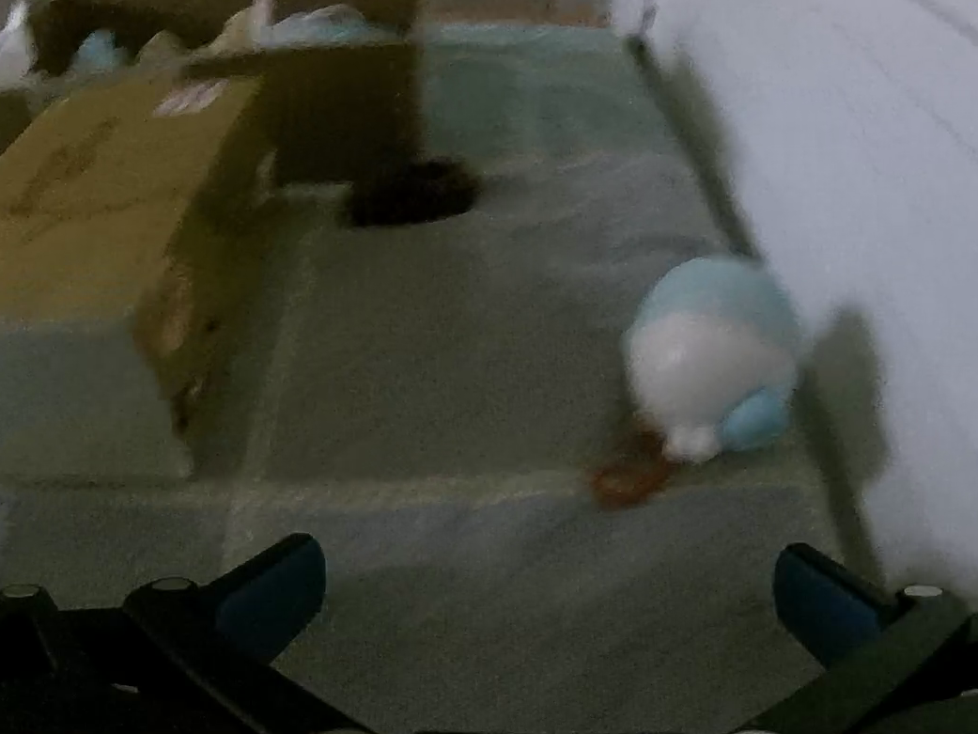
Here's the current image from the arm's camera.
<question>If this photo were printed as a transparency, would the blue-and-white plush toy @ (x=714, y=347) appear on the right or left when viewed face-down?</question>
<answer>Left</answer>
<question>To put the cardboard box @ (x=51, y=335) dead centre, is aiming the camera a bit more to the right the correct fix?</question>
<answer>No</answer>
